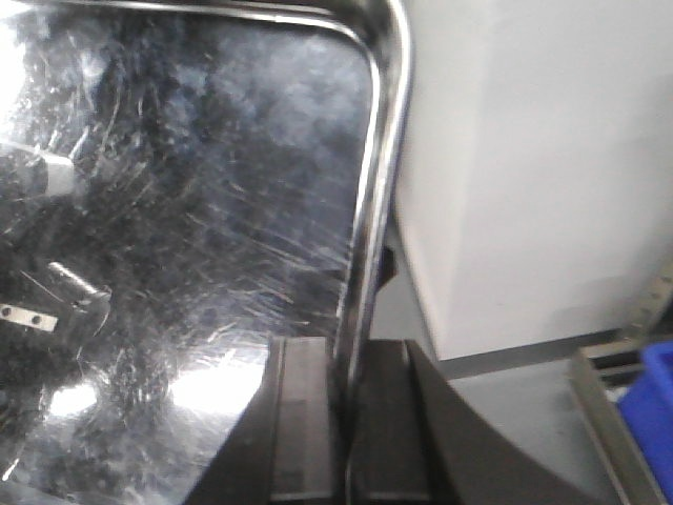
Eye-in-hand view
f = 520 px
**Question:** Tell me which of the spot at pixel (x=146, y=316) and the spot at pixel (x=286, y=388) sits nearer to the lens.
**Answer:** The spot at pixel (x=286, y=388).

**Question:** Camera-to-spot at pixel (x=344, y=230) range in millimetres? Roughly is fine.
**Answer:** 156 millimeters.

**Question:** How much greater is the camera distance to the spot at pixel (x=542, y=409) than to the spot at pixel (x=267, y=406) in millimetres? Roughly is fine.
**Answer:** 930 millimeters.

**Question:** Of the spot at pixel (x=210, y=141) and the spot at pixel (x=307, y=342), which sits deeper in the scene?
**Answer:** The spot at pixel (x=210, y=141).

